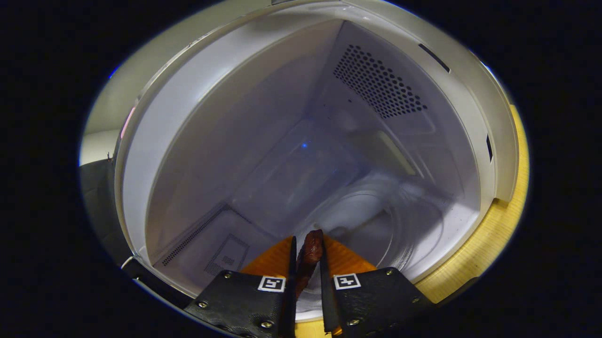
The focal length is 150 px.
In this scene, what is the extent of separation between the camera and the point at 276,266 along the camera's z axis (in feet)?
0.278

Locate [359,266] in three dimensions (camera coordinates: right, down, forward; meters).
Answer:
(0.035, 0.070, 0.080)

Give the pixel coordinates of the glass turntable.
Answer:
[376,220]

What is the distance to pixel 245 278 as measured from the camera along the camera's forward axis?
0.202 ft

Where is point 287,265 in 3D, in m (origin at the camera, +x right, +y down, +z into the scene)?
(-0.013, 0.071, 0.087)

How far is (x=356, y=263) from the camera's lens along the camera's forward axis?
0.279 feet

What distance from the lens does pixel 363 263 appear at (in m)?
0.083

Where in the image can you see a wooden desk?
(494, 234)

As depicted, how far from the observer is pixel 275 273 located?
76mm

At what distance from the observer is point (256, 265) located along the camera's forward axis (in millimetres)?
85

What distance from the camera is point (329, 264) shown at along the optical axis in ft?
0.288

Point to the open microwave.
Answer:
[263, 141]

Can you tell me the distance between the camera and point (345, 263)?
8.6 cm
